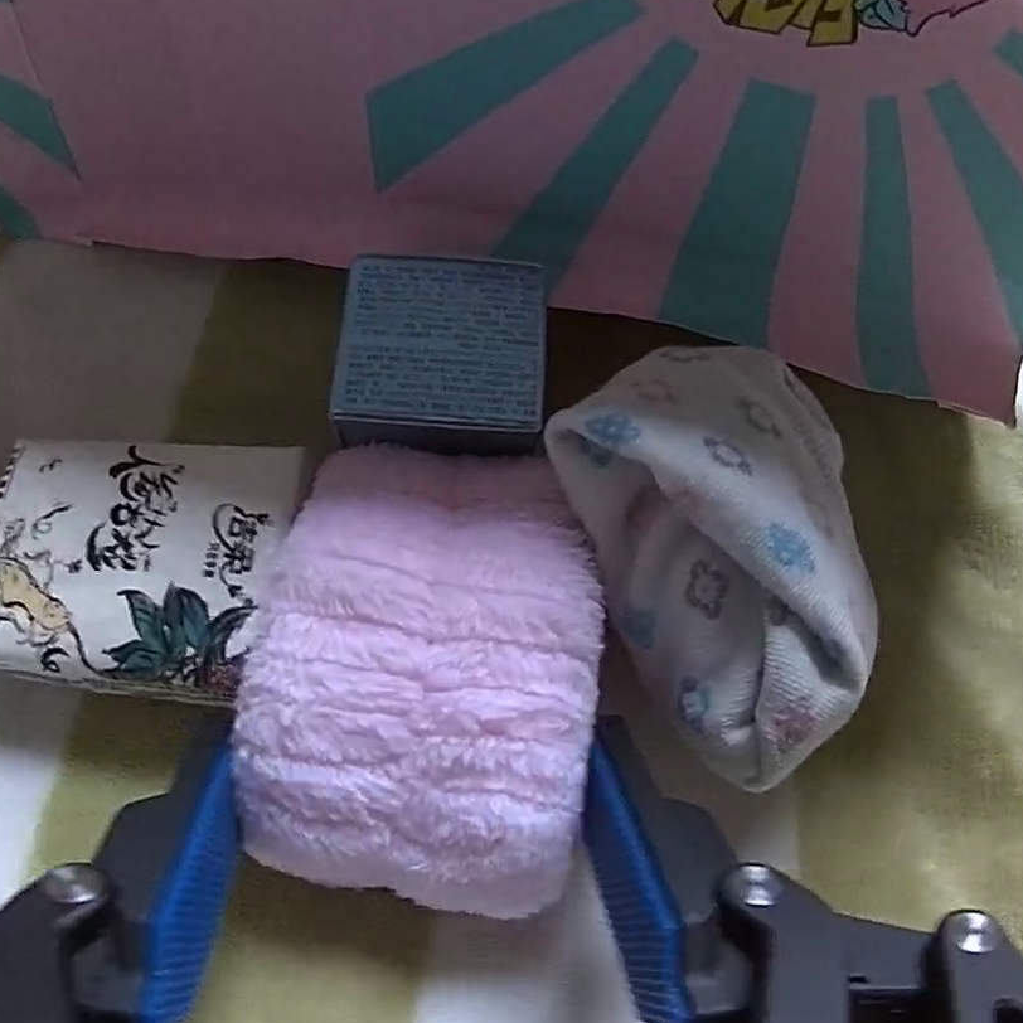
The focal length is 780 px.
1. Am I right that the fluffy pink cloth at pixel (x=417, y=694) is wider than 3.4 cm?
yes
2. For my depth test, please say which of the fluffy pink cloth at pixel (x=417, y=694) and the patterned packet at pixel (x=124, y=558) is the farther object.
patterned packet
